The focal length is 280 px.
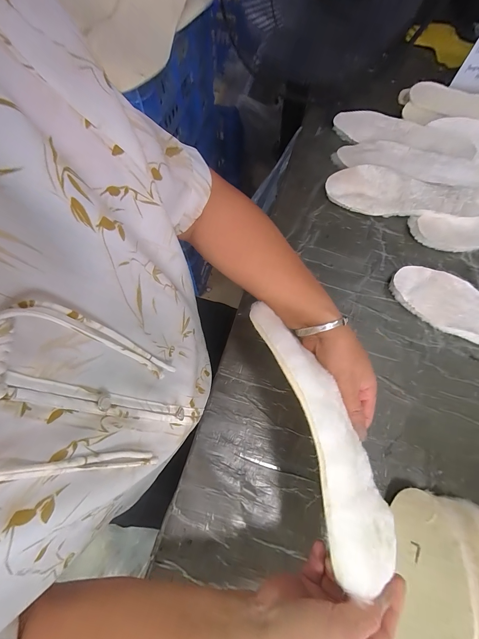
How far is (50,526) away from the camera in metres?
0.184

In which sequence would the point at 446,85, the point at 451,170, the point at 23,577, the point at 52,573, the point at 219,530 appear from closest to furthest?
the point at 23,577
the point at 52,573
the point at 219,530
the point at 451,170
the point at 446,85

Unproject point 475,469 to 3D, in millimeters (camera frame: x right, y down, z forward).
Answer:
(321, 203, 380)

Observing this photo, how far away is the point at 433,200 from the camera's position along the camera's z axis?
502 mm

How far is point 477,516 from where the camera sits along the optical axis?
0.318 meters

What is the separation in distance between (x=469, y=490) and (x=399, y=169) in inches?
21.39

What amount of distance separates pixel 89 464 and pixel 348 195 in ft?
1.828

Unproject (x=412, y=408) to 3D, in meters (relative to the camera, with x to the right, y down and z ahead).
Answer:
(0.252, 0.130, 0.409)

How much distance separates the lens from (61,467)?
7.60 inches

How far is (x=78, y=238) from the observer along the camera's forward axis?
19.4cm

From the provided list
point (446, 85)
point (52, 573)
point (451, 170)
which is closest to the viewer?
point (52, 573)

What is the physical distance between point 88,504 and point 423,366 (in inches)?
18.05

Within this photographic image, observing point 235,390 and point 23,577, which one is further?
point 235,390

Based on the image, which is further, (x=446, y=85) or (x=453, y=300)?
(x=446, y=85)

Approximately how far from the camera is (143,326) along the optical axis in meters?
0.246

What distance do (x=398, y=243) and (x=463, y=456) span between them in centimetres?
35.1

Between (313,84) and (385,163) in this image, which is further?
(313,84)

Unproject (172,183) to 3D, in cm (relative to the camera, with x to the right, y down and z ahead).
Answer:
(-6.2, -12.5, 25.9)

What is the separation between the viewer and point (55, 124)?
18.2cm

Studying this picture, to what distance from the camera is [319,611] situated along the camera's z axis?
0.219 metres

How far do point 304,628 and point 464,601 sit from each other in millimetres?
180

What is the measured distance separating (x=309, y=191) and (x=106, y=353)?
0.468 metres

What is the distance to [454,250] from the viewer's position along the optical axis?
497 mm
